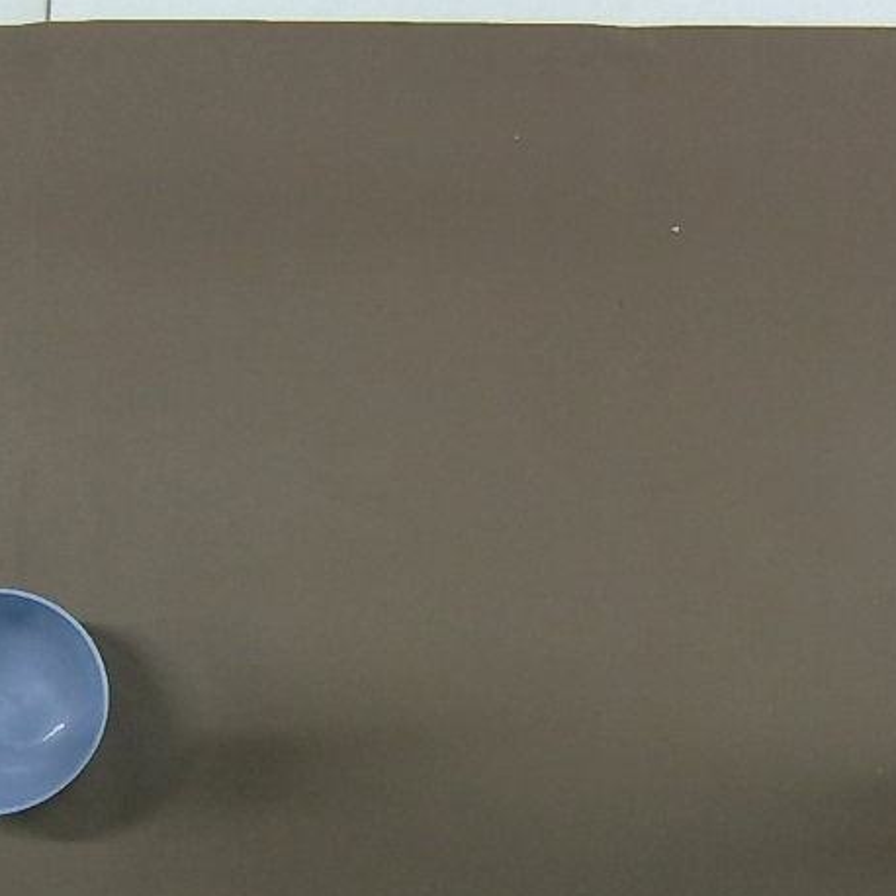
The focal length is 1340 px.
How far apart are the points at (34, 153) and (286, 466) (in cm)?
27.1
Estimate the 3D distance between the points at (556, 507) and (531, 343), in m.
0.110
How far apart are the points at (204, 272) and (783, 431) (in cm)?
39.6
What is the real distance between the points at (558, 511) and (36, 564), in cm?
33.6
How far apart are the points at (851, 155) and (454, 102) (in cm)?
26.7
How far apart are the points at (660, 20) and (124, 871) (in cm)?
65.8
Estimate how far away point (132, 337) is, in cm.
88.0
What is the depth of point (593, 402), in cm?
87.5
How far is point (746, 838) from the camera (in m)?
0.843
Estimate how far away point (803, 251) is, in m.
0.884
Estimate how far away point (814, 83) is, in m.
0.894
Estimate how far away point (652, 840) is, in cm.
84.2
